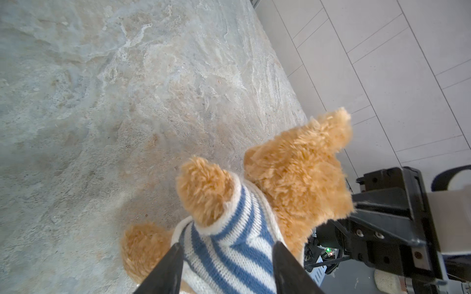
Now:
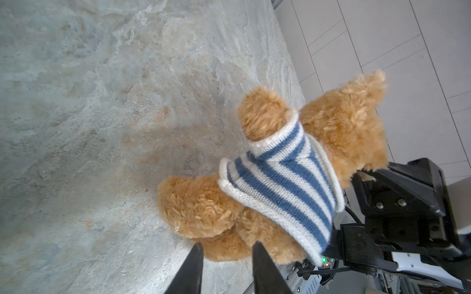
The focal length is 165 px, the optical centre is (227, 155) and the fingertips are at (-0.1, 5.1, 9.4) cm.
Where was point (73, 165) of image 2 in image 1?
[79, 206]
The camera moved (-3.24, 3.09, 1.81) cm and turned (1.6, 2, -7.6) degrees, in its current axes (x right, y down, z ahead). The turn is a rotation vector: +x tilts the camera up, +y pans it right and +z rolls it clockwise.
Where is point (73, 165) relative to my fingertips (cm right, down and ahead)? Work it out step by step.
Same point in image 1: (79, 206)
Lens distortion: small, but non-square pixels can throw off triangulation
Depth by eye ≈ 19.0 cm
Right of the camera ≈ -17.8 cm
Down from the camera ≈ 1.0 cm
Offset = (right, down, depth) - fingertips = (-17.8, 1.0, 19.0) - (-0.1, 5.1, 9.4) = (-17.7, -4.1, 9.6) cm
Between the fingers? no
